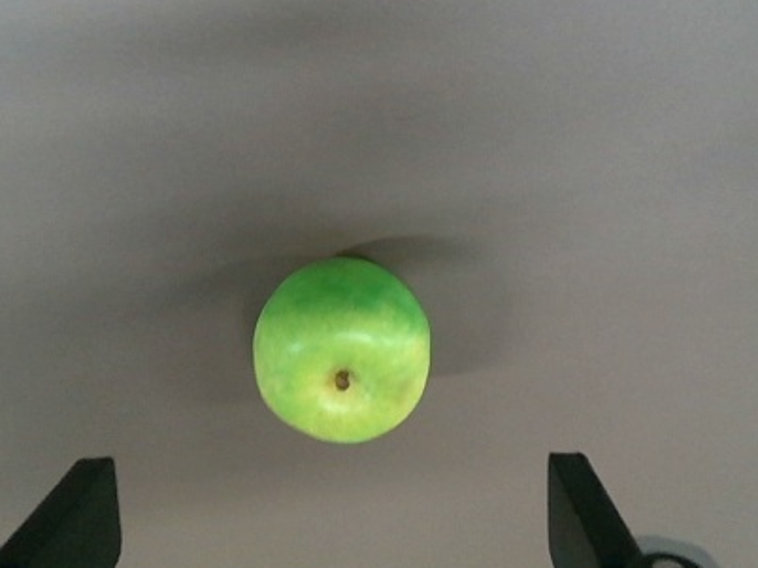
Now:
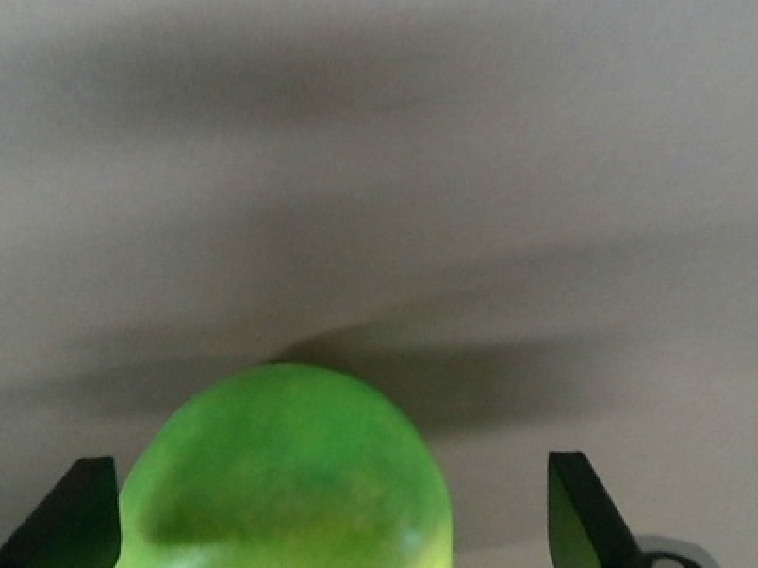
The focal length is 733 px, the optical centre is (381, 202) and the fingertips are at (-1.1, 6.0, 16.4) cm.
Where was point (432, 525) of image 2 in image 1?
[420, 334]
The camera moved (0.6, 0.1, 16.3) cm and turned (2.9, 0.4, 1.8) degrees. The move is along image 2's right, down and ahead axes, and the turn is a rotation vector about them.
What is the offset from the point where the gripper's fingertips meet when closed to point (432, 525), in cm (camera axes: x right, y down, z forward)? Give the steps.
In image 1: (420, 334)
Lens distortion: small
Without the rotation = (420, 334) rotated by (-2.9, -0.4, -1.8) degrees = (420, 371)
Shift in y = 371 - 525 = -154 px
Pixels from centre = 371 - 202 = 169 px
Depth = (focal length * move down - pixels from centre * move ahead) / shift = (733 * 0.1 - 169 * 16.3) / (-154) = (73.3 - 2754.7) / (-154) = -2681.4 / (-154) = 17.4 cm
Right of the camera = (x - centre x) * depth / focal length = (432 - 381) * 17.4 / 733 = 1.2 cm
Down from the camera = (y - centre y) * depth / focal length = (525 - 202) * 17.4 / 733 = 7.7 cm
From the fingertips = (right, down, depth) - fingertips = (1.2, 7.7, 17.4) - (-1.1, 6.0, 16.4) = (2.3, 1.7, 1.0) cm
Between the fingers? no
